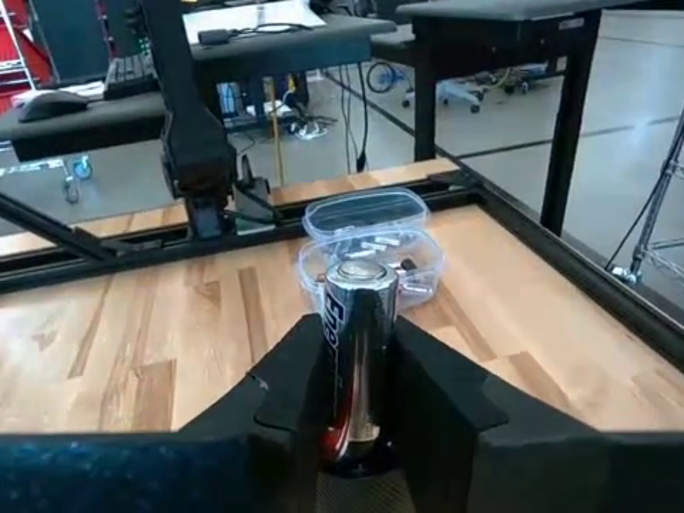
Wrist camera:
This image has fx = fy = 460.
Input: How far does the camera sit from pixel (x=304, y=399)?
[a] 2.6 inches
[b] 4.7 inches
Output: a
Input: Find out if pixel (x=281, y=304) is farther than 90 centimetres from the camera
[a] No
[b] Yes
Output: a
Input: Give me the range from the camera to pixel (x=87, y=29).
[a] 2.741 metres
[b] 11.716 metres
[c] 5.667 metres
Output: a
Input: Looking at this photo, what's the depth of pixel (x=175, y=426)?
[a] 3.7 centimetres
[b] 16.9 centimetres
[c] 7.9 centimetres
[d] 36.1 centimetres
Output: d
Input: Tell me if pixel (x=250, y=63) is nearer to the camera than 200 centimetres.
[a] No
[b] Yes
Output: b
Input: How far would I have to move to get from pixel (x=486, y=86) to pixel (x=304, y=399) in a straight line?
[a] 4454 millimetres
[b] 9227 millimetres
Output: a
